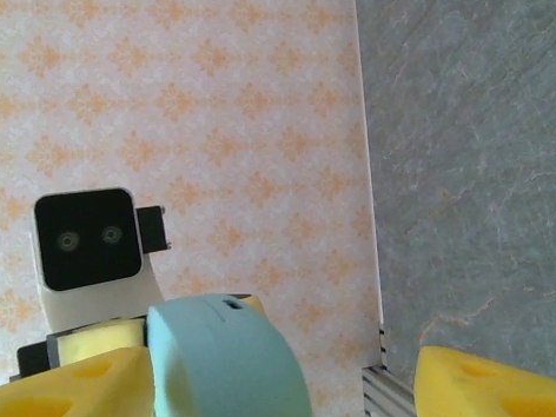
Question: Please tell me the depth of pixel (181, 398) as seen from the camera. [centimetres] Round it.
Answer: 9 centimetres

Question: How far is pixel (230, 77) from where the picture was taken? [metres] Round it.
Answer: 0.73 metres

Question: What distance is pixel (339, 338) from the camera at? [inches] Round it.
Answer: 31 inches

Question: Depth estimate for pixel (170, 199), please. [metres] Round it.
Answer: 0.71 metres

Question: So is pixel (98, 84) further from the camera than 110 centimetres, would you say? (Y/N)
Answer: N

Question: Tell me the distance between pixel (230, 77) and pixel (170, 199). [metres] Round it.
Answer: 0.22 metres

